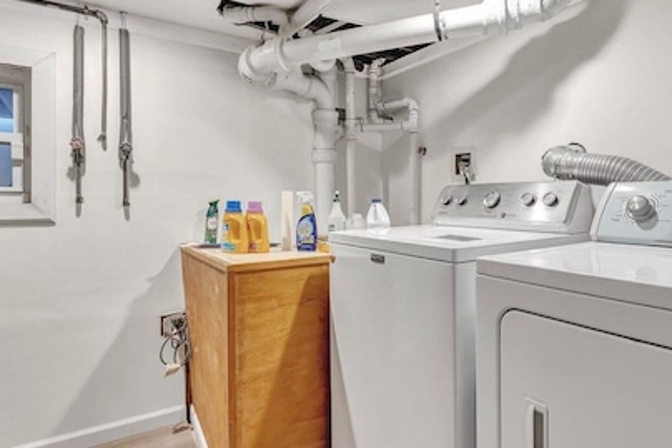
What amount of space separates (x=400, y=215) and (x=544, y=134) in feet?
4.00

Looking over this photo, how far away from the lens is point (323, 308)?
5.76 ft

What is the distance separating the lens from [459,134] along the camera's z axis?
7.69ft

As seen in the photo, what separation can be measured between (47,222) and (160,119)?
73 centimetres

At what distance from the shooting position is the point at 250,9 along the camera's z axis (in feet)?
7.22

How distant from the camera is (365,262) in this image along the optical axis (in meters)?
1.42

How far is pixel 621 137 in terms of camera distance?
1.54 metres

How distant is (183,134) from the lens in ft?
8.39

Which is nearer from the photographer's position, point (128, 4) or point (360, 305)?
point (360, 305)

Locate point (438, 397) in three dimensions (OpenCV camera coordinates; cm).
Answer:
(29, 47, 114)

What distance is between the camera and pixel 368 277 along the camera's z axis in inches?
55.4

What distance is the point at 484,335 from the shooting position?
973 mm

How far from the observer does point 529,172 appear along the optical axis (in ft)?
6.32

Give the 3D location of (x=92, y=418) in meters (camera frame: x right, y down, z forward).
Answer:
(-1.18, 0.97, 2.44)

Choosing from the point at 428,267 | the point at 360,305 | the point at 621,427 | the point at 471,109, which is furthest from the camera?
the point at 471,109

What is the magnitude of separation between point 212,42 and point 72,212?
46.3 inches

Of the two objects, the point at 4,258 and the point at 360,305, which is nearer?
the point at 360,305

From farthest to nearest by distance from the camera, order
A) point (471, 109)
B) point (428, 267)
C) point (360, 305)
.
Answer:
point (471, 109), point (360, 305), point (428, 267)

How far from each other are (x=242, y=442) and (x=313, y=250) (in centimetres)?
75

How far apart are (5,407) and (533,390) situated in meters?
2.44

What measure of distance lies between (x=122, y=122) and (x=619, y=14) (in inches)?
96.1

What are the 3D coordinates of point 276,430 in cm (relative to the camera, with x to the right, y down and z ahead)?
(-20, 78, 171)
